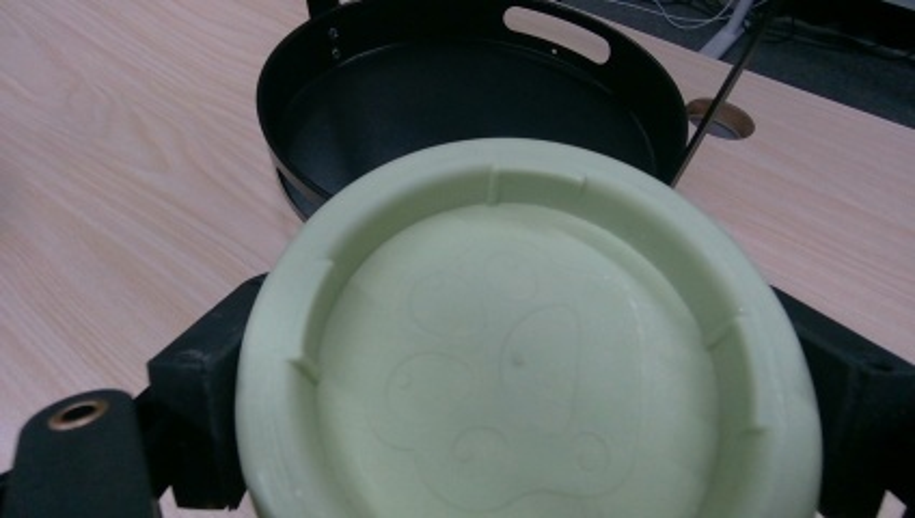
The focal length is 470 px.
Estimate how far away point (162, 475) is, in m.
0.062
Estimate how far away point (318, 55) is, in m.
0.326
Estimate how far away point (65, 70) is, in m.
0.331
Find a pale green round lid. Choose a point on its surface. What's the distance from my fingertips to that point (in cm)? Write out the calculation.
Where the fingertips would meet: at (493, 286), depth ~ 11.2 cm
Pale green round lid: at (523, 357), depth ~ 7.6 cm
Ahead = object depth - fingertip depth = 7.6 - 11.2 = -3.6 cm
Right of the fingertips ~ 0.2 cm
Down from the fingertips ~ 0.9 cm
Straight-line distance = sqrt(ahead**2 + right**2 + down**2) = sqrt((-3.6)**2 + 0.2**2 + 0.9**2) = 3.7 cm
